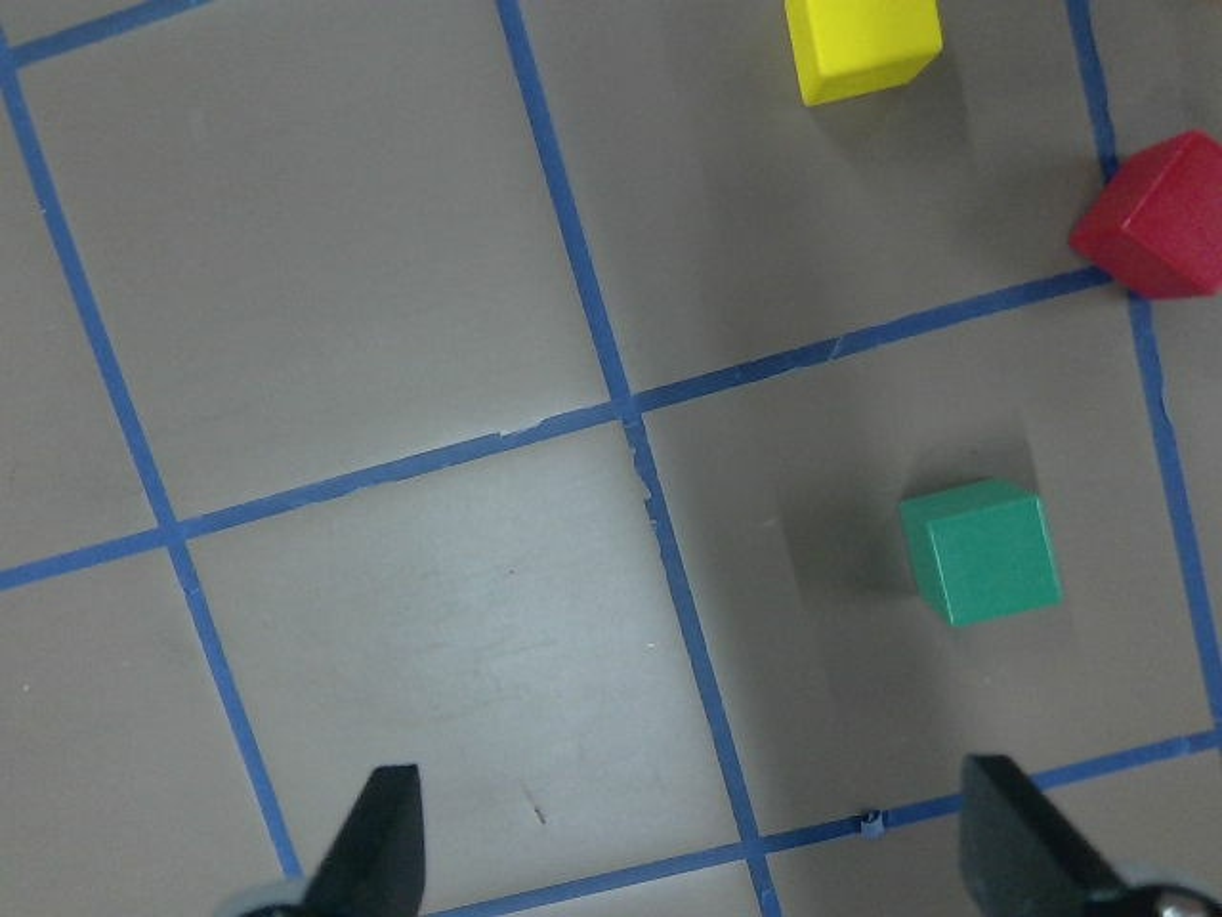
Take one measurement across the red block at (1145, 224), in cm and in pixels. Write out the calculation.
True size ≈ 6.4 cm
Edge pixels: (1145, 149), (1145, 298)
Apparent size = 298 − 149 = 149 px
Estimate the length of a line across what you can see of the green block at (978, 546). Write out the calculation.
True size ≈ 6.3 cm
Edge pixels: (964, 484), (995, 618)
Apparent size = √((995 − 964)² + (618 − 484)²) = 138 px
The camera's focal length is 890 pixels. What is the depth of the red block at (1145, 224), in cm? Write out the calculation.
Distance = focal length × true size ÷ apparent size = 890 × 6.4 ÷ 149 = 38.2 cm
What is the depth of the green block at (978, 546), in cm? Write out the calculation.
Distance = focal length × true size ÷ apparent size = 890 × 6.3 ÷ 138 = 40.6 cm
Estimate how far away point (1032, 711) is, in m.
0.44
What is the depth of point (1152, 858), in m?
0.45
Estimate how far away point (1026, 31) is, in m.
0.39
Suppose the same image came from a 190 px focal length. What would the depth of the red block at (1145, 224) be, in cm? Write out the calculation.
Distance = focal length × true size ÷ apparent size = 190 × 6.4 ÷ 149 = 8.2 cm
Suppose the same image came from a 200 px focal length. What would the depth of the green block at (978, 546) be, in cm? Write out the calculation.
Distance = focal length × true size ÷ apparent size = 200 × 6.3 ÷ 138 = 9.1 cm
